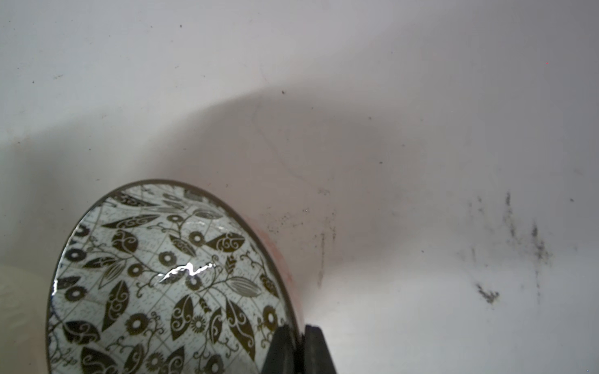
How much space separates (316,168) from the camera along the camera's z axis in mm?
144

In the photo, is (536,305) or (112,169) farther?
(112,169)

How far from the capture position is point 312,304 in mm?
146

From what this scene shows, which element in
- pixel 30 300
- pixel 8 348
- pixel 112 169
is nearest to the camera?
pixel 8 348

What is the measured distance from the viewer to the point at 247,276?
0.128 metres

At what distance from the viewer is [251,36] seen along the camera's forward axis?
149 mm

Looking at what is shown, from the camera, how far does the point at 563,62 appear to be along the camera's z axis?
12.2cm

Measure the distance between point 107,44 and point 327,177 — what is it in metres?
0.158

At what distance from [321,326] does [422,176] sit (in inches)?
3.48

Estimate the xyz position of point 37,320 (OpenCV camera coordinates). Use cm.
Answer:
(-13.1, 6.2, 13.4)

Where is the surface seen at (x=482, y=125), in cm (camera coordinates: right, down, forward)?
(8.5, -2.7, 12.9)

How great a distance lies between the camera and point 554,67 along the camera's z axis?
0.403 ft

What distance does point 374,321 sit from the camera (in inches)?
5.48

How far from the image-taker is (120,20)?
0.545 feet

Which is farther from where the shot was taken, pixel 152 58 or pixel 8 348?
pixel 152 58

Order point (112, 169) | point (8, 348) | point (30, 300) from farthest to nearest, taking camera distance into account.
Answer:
1. point (112, 169)
2. point (30, 300)
3. point (8, 348)

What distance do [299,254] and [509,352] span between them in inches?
4.15

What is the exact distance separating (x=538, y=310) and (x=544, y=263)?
0.020m

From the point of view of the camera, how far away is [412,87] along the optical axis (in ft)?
0.441

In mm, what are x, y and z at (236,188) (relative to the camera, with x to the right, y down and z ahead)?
(-35, 1, 153)

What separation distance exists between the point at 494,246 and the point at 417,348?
0.191 feet

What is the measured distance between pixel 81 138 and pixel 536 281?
0.261 m
